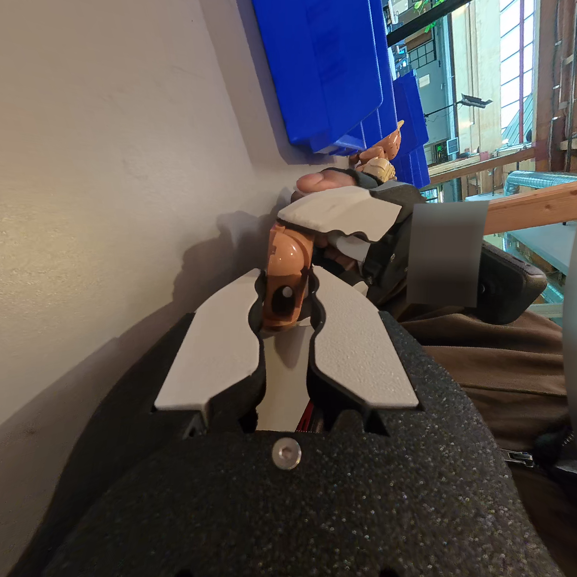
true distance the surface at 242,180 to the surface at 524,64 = 699.8 cm.
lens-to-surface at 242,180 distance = 19.6 cm.
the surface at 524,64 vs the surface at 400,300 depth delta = 388.7 cm.
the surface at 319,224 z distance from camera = 12.5 cm.
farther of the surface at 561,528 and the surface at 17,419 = The surface at 561,528.
